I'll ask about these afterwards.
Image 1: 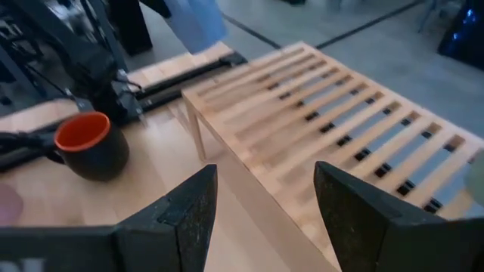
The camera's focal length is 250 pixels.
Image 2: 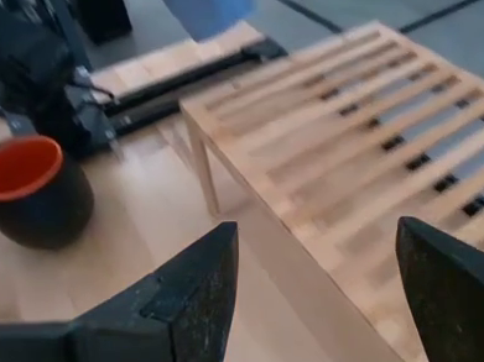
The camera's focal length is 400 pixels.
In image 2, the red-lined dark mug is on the left.
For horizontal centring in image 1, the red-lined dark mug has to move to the right.
